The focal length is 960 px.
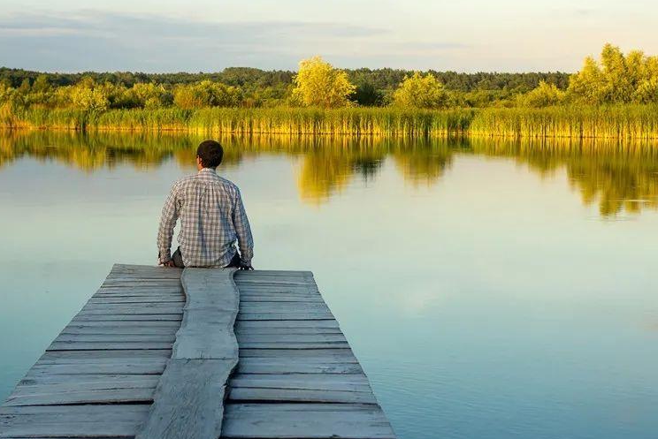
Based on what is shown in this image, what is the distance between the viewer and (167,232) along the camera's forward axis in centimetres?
663

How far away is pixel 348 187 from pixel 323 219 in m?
4.90

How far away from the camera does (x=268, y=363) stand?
4429 millimetres

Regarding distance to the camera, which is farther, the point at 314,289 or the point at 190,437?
the point at 314,289

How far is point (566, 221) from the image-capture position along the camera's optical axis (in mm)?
14273

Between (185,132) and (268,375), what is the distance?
1647 inches

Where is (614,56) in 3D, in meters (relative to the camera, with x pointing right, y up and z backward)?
(14.31, 8.21, -47.86)

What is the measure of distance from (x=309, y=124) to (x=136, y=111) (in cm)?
1017

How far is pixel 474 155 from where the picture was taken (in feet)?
95.5

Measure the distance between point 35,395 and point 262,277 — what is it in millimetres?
2944

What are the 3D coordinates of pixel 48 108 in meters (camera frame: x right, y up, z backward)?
(-15.46, 6.13, -52.35)

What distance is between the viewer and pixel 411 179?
20718 mm

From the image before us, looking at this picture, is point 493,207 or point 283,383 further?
point 493,207

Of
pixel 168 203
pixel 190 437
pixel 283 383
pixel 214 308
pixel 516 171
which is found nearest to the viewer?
pixel 190 437

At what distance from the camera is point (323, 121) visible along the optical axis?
41.9 m

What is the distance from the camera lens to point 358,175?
21597 millimetres

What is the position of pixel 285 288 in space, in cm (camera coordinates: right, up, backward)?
(-29, -46, -642)

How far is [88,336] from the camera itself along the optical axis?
4956 mm

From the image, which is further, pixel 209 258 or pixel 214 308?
pixel 209 258

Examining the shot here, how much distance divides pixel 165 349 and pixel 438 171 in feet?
61.5

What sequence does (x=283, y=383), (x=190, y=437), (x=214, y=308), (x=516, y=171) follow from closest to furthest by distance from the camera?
(x=190, y=437) < (x=283, y=383) < (x=214, y=308) < (x=516, y=171)

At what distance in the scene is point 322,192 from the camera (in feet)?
59.2

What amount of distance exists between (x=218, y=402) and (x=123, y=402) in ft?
1.41
